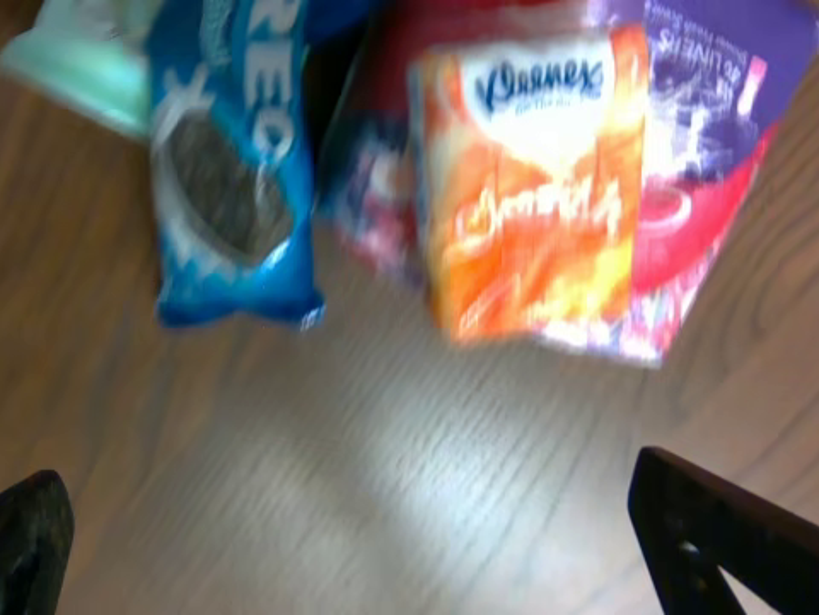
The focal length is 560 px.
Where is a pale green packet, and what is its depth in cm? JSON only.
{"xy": [77, 58], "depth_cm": 16.5}
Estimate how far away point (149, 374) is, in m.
0.221
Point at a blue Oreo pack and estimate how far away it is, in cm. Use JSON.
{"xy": [232, 190], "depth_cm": 16.4}
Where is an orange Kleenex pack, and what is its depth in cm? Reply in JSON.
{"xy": [529, 108], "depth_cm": 12.6}
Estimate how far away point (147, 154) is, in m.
0.200
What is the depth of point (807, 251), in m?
0.248
